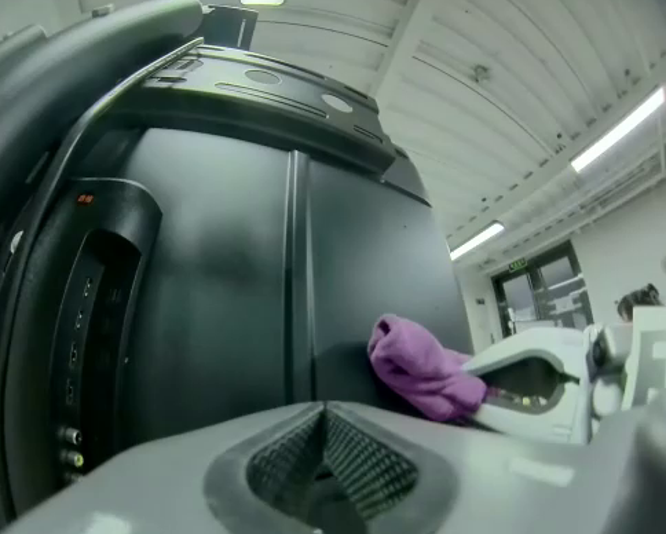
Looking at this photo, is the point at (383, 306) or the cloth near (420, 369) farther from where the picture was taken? the point at (383, 306)
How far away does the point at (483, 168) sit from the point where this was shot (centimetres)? 190.1 cm
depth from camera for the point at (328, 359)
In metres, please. 0.152 m
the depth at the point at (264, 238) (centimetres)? 17.6 cm
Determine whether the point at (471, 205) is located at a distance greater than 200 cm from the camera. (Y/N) Y
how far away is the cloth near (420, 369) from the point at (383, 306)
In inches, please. 3.1 in
